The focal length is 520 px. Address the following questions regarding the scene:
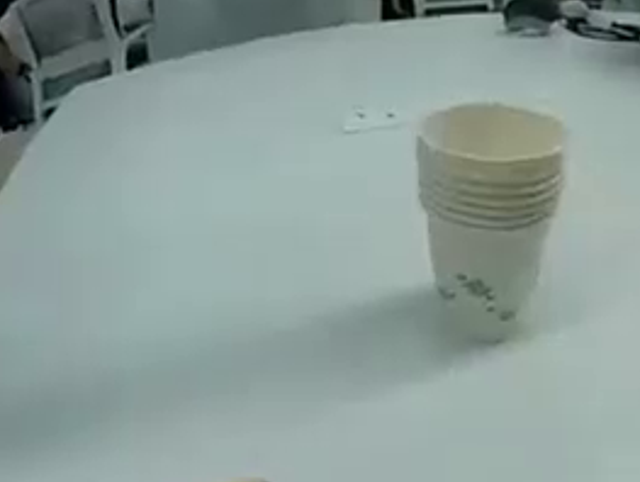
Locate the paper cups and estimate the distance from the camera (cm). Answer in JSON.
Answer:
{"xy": [487, 213], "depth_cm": 22.6}

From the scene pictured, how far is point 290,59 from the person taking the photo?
0.894 m

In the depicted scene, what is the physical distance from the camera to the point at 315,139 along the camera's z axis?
56.3 centimetres

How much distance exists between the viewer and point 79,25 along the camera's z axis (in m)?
1.671

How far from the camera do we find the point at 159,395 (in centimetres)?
29.3

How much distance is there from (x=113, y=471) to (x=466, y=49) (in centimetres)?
83.9

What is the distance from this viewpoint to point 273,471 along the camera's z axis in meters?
0.239

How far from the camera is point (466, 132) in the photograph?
26.5 centimetres

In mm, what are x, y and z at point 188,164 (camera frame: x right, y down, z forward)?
(-151, -83, 561)

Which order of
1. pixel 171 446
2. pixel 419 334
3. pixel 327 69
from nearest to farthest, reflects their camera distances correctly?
pixel 171 446 < pixel 419 334 < pixel 327 69

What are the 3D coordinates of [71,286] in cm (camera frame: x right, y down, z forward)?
(-21.7, 3.5, 40.4)

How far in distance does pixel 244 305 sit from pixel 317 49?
2.338ft

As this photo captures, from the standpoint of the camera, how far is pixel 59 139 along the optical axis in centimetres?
75.1

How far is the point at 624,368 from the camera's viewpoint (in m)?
0.243

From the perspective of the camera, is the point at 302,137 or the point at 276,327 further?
the point at 302,137

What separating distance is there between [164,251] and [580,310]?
323 mm

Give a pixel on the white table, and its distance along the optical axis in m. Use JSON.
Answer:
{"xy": [188, 395], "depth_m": 0.290}

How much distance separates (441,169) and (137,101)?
2.434ft

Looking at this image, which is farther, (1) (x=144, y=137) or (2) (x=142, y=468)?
(1) (x=144, y=137)
